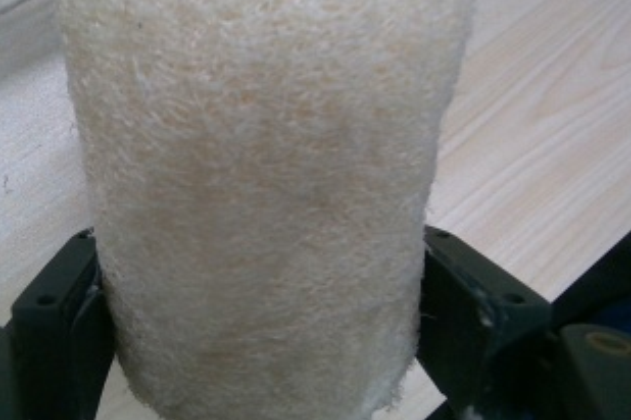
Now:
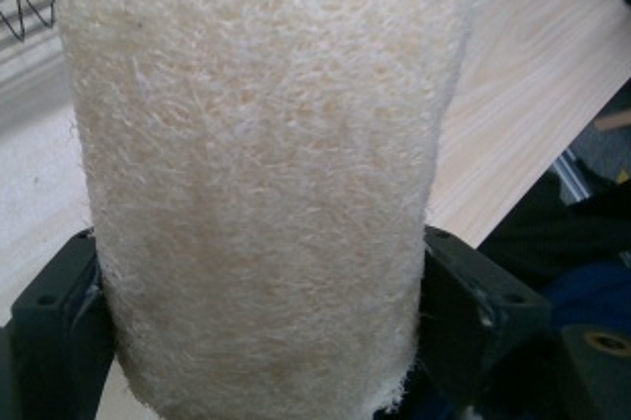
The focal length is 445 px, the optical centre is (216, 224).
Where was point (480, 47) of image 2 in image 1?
out of view
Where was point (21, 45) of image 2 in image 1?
out of view
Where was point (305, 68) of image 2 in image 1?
moved
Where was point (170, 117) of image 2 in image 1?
moved
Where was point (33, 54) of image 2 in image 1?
out of view
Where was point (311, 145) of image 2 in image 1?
moved
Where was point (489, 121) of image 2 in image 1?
out of view
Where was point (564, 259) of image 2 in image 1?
out of view
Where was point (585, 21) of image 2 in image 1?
out of view
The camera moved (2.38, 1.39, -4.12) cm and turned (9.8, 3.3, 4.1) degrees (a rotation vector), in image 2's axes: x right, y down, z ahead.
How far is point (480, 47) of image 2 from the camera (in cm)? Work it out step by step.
Match in image 1: out of view, so can't triangulate
Estimated depth ~ 26.8 cm
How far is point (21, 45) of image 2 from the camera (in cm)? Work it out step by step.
Match in image 1: out of view, so can't triangulate
Estimated depth ~ 18.1 cm
